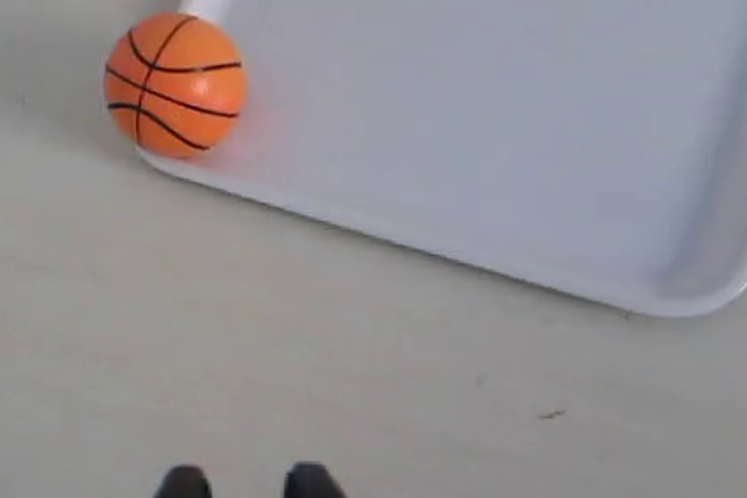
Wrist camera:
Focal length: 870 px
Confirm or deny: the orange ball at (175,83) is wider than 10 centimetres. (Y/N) N
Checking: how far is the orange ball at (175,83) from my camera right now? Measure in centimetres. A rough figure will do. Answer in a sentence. Along the camera's viewing axis, the orange ball at (175,83) is 34 centimetres out.
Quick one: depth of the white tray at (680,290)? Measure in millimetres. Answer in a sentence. The camera sees the white tray at (680,290) at a depth of 313 millimetres.
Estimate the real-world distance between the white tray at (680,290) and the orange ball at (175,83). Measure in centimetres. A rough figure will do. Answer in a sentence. The actual distance between the white tray at (680,290) and the orange ball at (175,83) is close to 20 centimetres.
